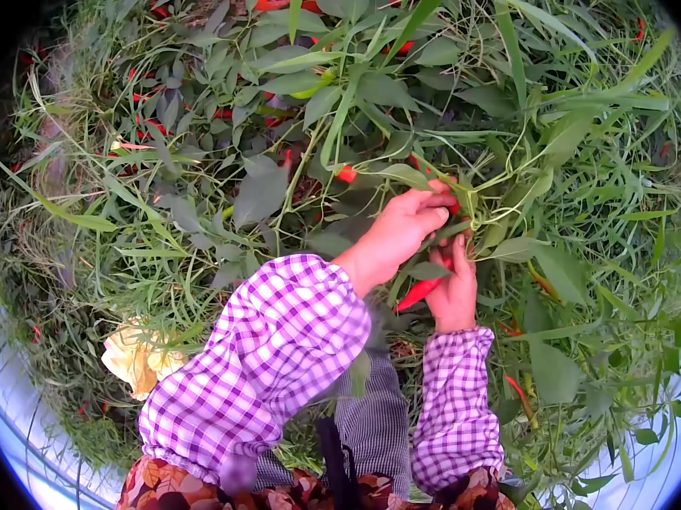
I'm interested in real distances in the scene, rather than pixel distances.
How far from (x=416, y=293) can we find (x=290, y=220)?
28.3cm

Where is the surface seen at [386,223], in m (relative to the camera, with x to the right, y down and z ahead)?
(0.043, -0.029, 0.241)

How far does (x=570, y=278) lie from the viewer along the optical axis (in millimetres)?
197

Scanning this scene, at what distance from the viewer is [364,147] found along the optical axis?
15.54 inches

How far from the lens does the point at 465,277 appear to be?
0.31 meters

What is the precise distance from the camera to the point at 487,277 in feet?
1.39

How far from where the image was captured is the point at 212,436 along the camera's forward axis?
133 millimetres

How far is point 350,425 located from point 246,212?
0.47 meters

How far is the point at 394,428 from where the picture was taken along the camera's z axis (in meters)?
0.44

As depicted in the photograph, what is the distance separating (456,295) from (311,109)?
284 millimetres

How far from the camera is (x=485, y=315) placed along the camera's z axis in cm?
44.0

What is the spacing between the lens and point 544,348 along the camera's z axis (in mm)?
167

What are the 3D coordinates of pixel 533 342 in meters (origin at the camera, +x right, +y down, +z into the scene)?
(0.172, 0.079, 0.177)

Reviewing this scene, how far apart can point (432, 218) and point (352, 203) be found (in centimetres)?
18.5

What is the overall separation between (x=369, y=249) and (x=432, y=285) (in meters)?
0.16

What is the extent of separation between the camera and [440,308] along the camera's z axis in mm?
331

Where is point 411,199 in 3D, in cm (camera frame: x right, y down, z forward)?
(7.4, -5.7, 26.0)
